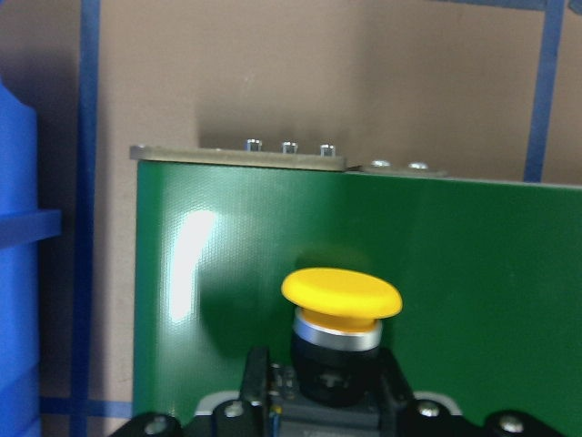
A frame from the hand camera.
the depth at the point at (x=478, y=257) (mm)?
~165 millimeters

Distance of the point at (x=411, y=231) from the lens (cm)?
~16.3 centimeters

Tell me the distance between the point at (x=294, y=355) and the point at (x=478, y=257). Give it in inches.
~3.2 inches

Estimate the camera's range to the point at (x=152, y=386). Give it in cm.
~16.7 centimeters

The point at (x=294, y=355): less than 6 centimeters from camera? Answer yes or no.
no

